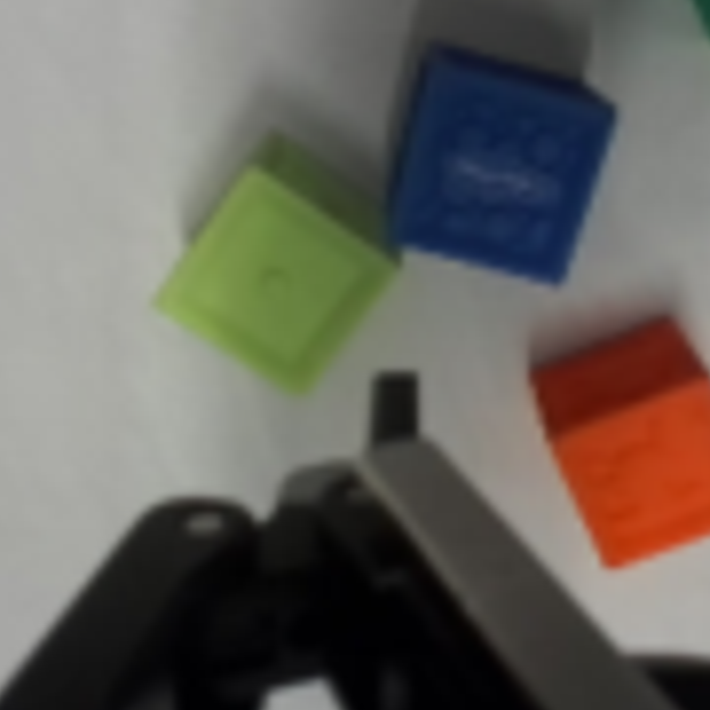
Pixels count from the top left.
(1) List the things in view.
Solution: A lime-green cube, a blue cube, an orange cube, part of a dark green object and a gripper.
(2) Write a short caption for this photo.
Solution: Colourful cubes on a pale surface in front of a robotic gripper.
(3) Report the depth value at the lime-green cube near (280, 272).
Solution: ~11.5 in.
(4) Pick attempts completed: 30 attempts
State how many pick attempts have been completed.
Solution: 30 attempts
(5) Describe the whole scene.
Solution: A black and grey gripper reaches in from the bottom of the view over a pale surface. A lime-green cube and a blue cube sit near each other above it, and an orange cube is partly cut off at the right edge. A bit of something dark green shows in the top right corner.
